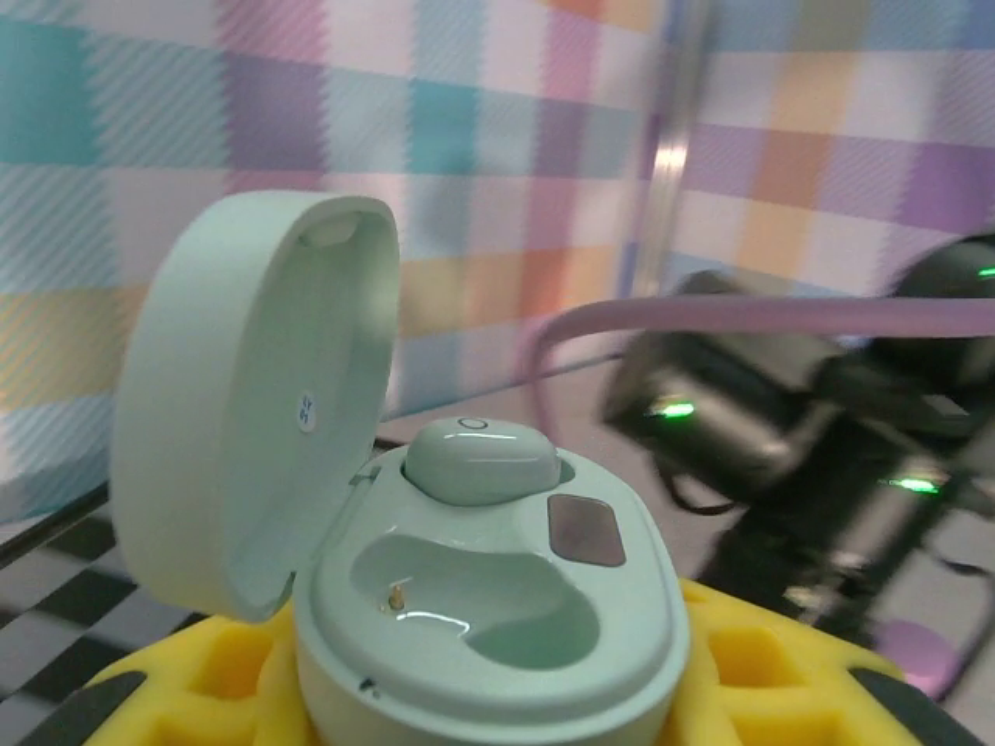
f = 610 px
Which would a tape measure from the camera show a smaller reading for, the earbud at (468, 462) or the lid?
The lid.

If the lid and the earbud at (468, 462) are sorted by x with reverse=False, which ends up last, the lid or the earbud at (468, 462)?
The earbud.

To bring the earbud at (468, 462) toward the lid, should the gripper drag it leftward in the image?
Yes.

